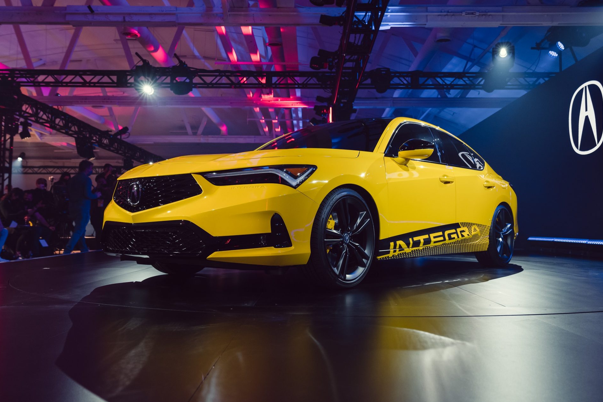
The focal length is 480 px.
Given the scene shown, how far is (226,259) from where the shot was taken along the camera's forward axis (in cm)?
297

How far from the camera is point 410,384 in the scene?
1552 millimetres

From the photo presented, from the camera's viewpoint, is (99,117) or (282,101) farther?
(99,117)

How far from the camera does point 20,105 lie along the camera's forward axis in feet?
53.2

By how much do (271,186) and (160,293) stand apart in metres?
1.16

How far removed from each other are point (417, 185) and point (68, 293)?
2.83m

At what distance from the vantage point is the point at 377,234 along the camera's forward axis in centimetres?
364

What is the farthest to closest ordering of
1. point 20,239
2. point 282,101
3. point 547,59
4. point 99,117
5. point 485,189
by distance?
point 99,117, point 282,101, point 547,59, point 20,239, point 485,189

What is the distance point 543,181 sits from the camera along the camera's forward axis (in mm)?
10691

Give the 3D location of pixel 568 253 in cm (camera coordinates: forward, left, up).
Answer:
(862, -483, -95)

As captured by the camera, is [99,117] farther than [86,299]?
Yes

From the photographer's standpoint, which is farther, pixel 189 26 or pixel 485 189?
pixel 189 26

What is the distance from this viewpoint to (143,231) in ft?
10.5

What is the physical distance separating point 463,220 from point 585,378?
3.06 meters

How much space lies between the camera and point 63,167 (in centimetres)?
3555

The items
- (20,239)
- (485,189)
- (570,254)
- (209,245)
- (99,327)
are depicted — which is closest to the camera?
(99,327)

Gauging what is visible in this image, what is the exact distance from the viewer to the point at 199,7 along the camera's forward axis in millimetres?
9959

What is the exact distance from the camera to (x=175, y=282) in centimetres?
404

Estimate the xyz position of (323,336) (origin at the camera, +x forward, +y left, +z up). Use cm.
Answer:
(216, -10, -60)

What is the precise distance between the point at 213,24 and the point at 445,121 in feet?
53.4

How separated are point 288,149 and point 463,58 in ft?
46.2

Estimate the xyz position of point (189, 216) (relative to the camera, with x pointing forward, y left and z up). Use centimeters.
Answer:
(301, 69, -9)

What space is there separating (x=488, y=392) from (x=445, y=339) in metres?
0.61
